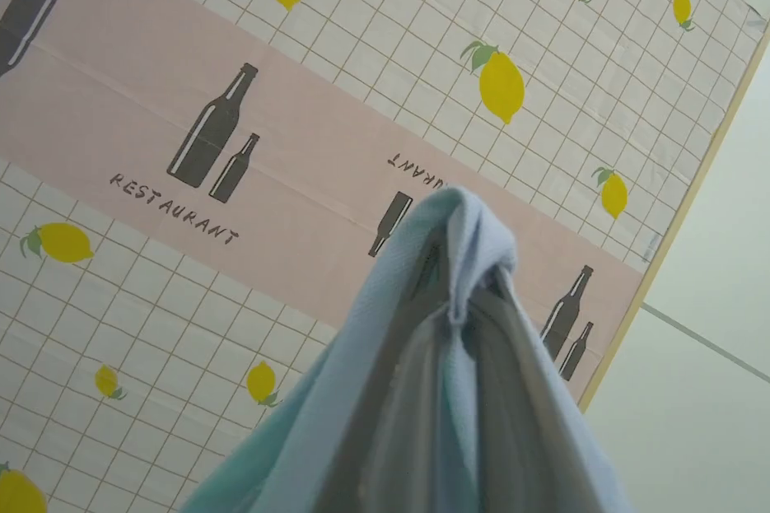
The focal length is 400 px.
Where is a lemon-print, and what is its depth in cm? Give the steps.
Location: (502, 90)
Edges: (479, 41), (514, 113)
Apparent span = √((514 - 479)² + (113 - 41)²) = 80 px
Physical span ≈ 12.1 cm
Distance = focal length × physical span / apparent span = 400 × 12.1 / 80 = 60.5 cm
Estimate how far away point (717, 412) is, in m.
0.722
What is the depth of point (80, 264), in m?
0.534
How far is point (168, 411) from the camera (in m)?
0.554
